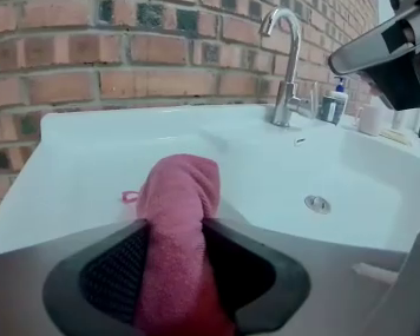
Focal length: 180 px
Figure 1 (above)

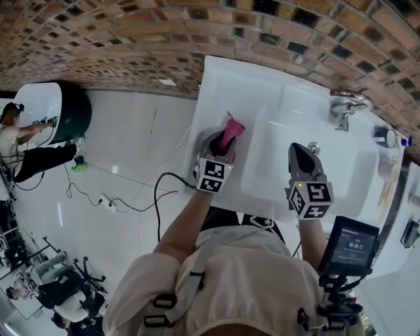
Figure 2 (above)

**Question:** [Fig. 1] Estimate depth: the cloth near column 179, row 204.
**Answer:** approx. 9.9 cm

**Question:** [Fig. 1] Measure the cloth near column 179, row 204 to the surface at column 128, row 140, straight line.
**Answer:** approx. 22.9 cm

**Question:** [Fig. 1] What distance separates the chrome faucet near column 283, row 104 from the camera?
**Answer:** approx. 41.0 cm

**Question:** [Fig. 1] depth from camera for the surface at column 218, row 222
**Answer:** approx. 10.1 cm

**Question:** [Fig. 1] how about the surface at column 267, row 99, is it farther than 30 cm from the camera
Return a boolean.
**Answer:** true

